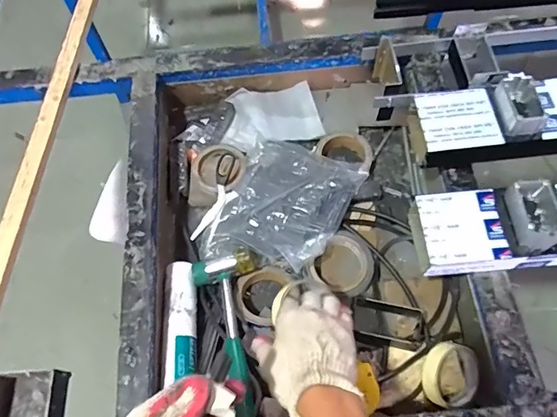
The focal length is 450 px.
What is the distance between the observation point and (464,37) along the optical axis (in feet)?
2.46

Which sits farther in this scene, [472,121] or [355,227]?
[355,227]

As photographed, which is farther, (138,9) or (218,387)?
(138,9)

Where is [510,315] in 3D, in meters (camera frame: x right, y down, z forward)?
(0.306, 0.141, 0.588)

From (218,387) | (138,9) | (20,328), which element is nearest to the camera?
(218,387)

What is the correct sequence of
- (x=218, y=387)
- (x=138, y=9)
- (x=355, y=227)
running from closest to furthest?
1. (x=218, y=387)
2. (x=355, y=227)
3. (x=138, y=9)

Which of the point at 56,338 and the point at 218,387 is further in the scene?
the point at 56,338

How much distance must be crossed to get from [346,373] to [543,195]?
362 millimetres

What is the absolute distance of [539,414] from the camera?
53.9 centimetres

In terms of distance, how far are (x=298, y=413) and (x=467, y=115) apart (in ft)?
1.59

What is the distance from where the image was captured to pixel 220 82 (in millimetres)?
822

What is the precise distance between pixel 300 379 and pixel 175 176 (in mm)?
477

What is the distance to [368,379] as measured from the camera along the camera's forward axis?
0.59m

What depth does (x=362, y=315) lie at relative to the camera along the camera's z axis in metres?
0.67

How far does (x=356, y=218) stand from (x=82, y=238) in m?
0.94

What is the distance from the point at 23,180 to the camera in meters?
0.68

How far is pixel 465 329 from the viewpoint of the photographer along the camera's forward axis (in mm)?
651

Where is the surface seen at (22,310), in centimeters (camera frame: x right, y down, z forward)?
(-73.1, 29.1, 127.7)

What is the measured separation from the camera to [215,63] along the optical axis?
789mm

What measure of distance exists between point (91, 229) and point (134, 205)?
730 millimetres

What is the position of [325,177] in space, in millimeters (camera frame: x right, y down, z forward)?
(76, -50, 726)

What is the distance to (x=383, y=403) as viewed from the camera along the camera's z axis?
62.2 centimetres

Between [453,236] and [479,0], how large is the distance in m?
0.49
